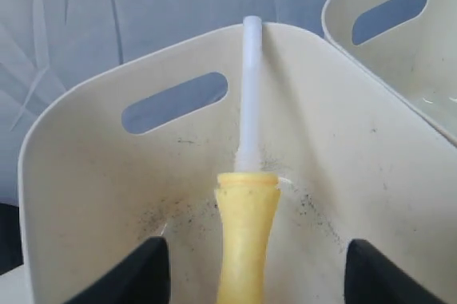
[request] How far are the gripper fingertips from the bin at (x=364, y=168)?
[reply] approximately 13.8 cm
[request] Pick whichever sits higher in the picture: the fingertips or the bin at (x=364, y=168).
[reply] the bin at (x=364, y=168)
